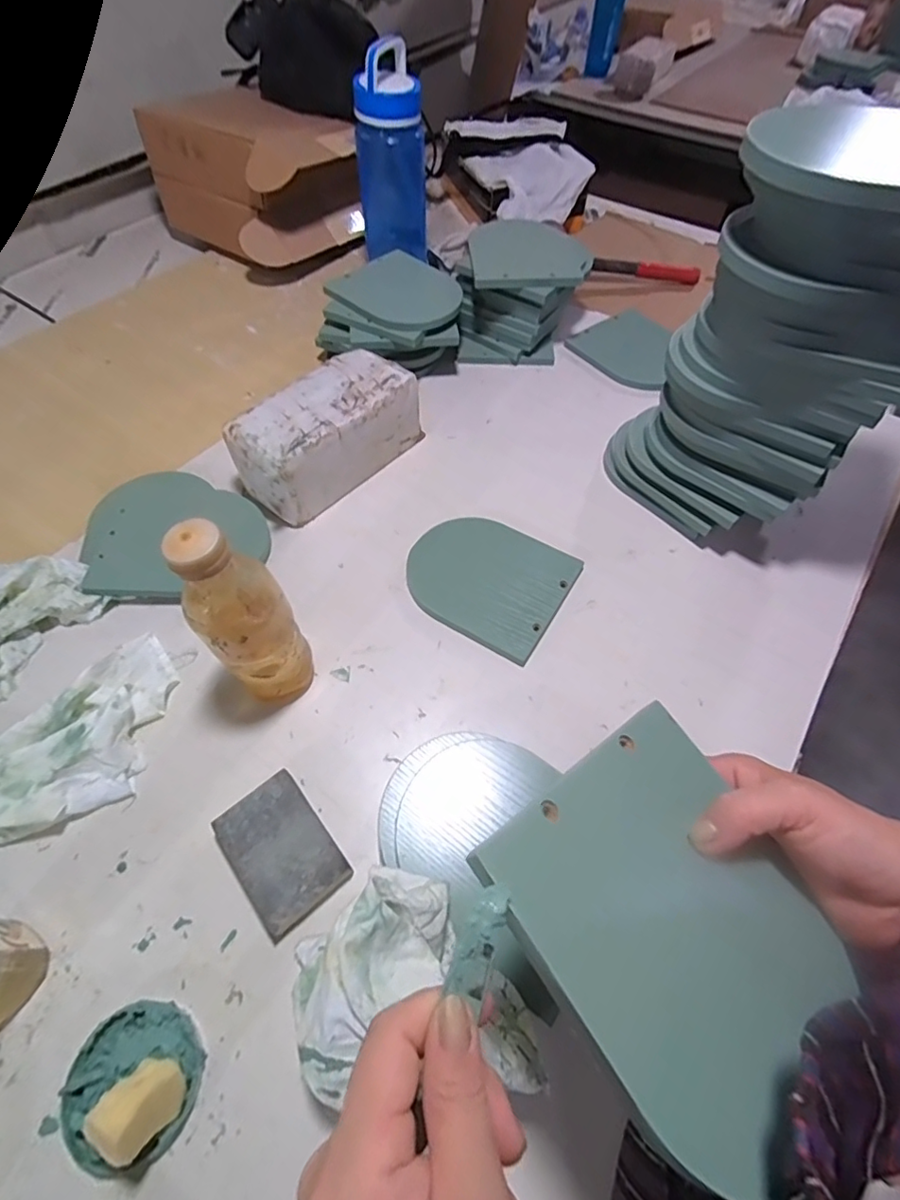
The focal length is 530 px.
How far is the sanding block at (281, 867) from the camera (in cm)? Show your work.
Opposite edges: (242, 798), (316, 909)
Physical span ≈ 10.5 cm
Span in pixels = √((316 - 242)² + (909 - 798)²) = 133 px
Distance from the camera = focal length · physical span / span in pixels = 530 · 10.5 / 133 = 41.8 cm
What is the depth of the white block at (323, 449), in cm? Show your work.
Opposite edges: (247, 494), (414, 374)
Physical span ≈ 24.4 cm
Span in pixels = √((414 - 247)² + (494 - 374)²) = 206 px
Distance from the camera = focal length · physical span / span in pixels = 530 · 24.4 / 206 = 62.8 cm
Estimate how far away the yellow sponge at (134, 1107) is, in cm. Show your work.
Opposite edges: (179, 1065), (95, 1152)
Physical span ≈ 7.3 cm
Span in pixels = √((179 - 95)² + (1152 - 1065)²) = 121 px
Distance from the camera = focal length · physical span / span in pixels = 530 · 7.3 / 121 = 32.0 cm
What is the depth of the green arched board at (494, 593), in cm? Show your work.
Opposite edges: (417, 540), (555, 616)
Physical span ≈ 17.0 cm
Span in pixels = √((555 - 417)² + (616 - 540)²) = 158 px
Distance from the camera = focal length · physical span / span in pixels = 530 · 17.0 / 158 = 57.0 cm
